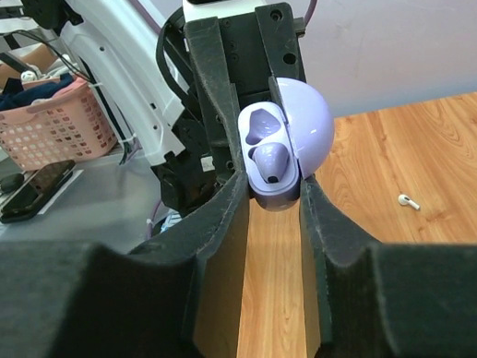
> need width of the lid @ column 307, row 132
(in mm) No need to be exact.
17 millimetres.
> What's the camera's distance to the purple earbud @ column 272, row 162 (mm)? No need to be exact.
135 millimetres.
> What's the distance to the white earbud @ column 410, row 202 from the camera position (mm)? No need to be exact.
500 millimetres.
